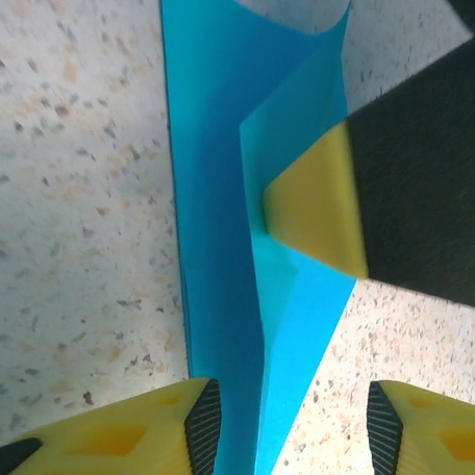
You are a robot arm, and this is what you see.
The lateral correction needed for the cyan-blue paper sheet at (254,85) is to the left.
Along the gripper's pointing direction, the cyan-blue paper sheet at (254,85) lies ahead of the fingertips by 9.6 cm.
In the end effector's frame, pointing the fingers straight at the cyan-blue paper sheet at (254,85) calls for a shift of 1.6 cm to the left and 5.8 cm up.
